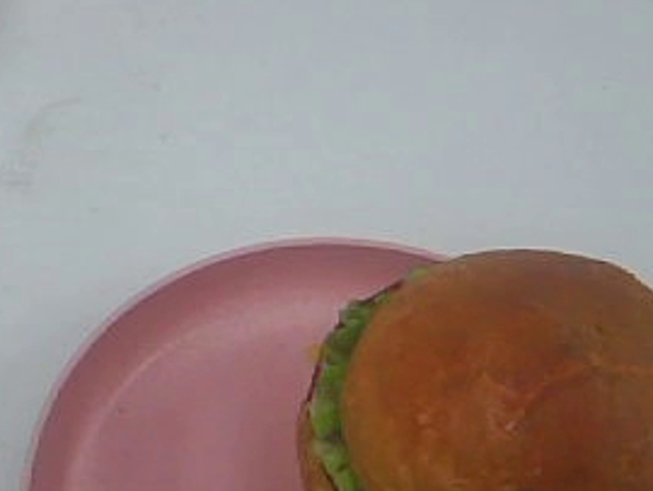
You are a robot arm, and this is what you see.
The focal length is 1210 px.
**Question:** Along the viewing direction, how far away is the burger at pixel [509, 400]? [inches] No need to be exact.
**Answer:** 13 in.

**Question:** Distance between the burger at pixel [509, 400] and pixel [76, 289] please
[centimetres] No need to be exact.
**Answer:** 20 cm.

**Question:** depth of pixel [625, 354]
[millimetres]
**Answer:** 328 mm.

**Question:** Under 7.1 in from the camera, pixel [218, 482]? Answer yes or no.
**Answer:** No.

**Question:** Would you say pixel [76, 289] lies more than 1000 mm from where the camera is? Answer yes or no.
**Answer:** No.

